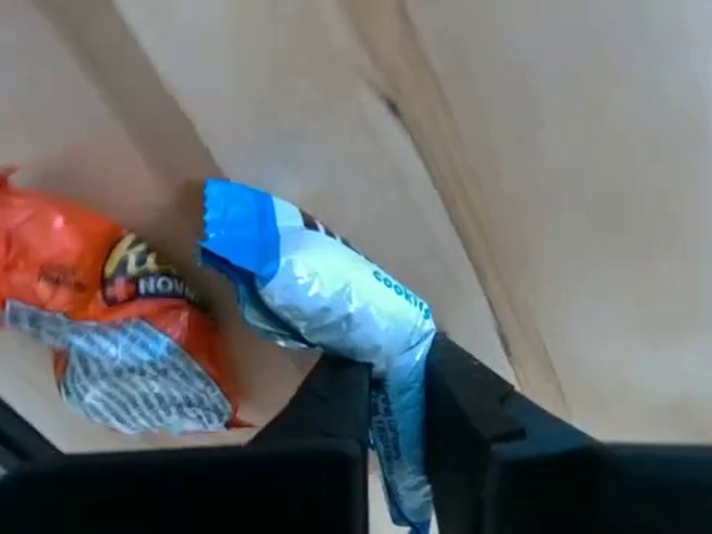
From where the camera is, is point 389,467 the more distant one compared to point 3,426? no
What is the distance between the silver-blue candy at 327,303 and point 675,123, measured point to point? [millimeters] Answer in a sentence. The distance separating the silver-blue candy at 327,303 and point 675,123 is roughly 64 mm.
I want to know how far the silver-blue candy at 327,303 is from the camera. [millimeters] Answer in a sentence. Along the camera's viewing axis, the silver-blue candy at 327,303 is 80 mm out.
